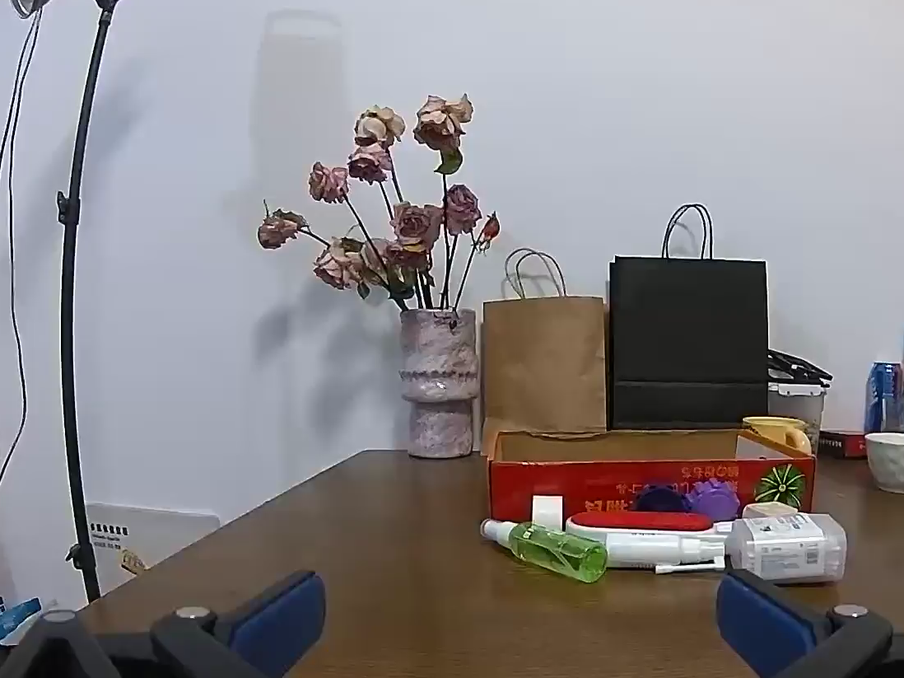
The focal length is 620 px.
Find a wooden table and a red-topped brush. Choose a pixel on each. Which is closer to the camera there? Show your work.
Wooden table: at (376, 535), depth ~ 57.4 cm
Red-topped brush: at (642, 523), depth ~ 50.5 cm
Compare the depths: 50.5 < 57.4
Closer to the camera: red-topped brush
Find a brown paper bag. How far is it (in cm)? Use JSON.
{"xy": [542, 366], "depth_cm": 100.4}
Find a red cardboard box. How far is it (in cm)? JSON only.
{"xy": [646, 474], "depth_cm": 56.3}
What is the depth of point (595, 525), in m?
0.513
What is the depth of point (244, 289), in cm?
109.1
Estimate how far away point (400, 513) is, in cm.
65.4
